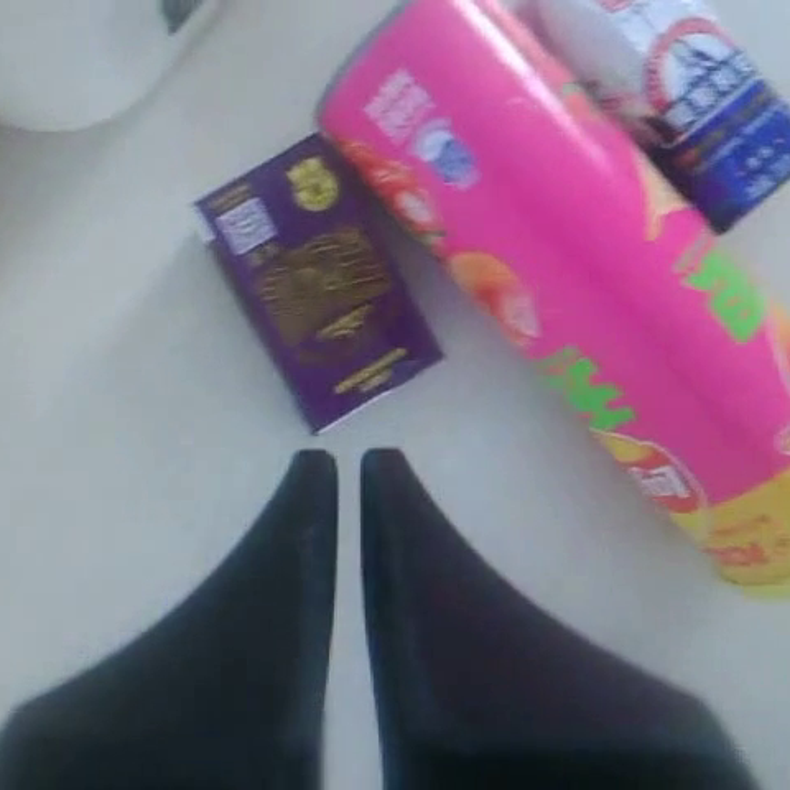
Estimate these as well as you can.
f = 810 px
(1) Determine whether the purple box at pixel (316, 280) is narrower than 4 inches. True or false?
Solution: true
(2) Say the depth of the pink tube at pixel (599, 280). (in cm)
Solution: 23.3 centimetres
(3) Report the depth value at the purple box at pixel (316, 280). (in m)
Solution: 0.261 metres
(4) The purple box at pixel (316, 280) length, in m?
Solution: 0.083 metres
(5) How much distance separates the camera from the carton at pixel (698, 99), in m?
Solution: 0.251 metres
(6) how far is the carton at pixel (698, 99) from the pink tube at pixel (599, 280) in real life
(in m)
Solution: 0.069 metres
